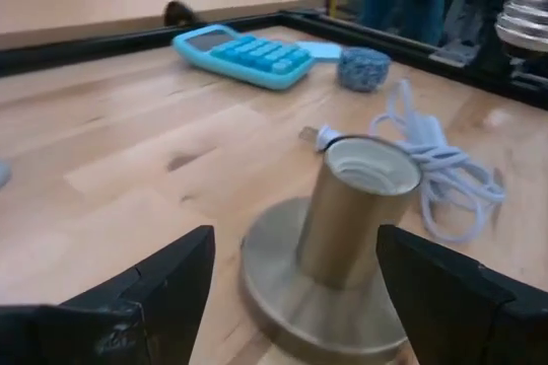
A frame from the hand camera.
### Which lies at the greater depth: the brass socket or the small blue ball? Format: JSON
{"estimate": "small blue ball"}

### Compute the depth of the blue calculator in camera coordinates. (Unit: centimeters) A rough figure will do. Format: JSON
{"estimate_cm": 39}

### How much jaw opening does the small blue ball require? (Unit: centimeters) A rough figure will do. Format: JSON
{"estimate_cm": 6}

